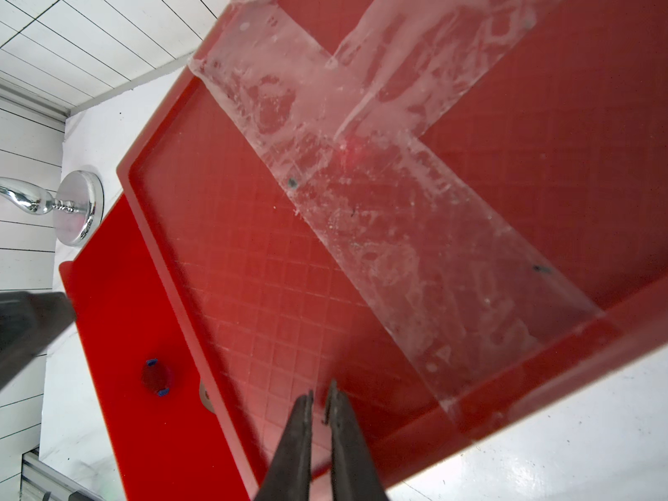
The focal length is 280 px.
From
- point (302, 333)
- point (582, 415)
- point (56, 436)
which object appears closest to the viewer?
point (302, 333)

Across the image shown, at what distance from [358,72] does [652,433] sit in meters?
0.336

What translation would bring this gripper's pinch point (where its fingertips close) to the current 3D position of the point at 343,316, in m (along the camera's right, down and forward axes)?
(0.006, -0.028, 0.010)

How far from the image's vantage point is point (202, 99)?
0.144m

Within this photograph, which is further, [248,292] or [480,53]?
[248,292]

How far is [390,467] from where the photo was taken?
90 mm

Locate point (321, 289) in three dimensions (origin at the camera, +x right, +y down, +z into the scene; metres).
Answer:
(-0.005, 0.014, 0.109)

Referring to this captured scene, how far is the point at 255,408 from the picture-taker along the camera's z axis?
0.377 ft

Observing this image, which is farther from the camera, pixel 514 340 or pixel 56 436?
pixel 56 436

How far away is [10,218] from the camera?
563 millimetres

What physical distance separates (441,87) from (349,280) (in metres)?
0.070

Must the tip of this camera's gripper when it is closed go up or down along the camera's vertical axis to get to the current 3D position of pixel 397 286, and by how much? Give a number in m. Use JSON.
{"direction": "up", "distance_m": 0.039}

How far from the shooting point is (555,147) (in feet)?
0.274

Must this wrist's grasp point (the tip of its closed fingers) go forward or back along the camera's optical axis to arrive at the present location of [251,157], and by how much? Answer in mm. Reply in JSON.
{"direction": "forward", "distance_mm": 32}

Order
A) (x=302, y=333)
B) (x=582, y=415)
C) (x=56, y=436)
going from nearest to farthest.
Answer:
1. (x=302, y=333)
2. (x=582, y=415)
3. (x=56, y=436)

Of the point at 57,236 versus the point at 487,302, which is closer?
the point at 487,302

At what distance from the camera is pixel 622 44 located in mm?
79

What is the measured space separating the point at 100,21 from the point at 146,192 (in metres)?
0.486

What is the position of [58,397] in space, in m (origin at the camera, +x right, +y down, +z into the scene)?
(-0.551, 0.275, 0.544)

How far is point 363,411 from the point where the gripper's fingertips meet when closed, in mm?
13

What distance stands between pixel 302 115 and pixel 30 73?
0.744m

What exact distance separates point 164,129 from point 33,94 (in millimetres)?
725

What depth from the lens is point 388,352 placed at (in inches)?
3.84

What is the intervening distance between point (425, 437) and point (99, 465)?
25.78 inches

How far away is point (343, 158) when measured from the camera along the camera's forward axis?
0.108 meters

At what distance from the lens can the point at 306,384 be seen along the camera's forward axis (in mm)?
108

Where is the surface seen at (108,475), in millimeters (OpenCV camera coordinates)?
(-384, 357, 465)
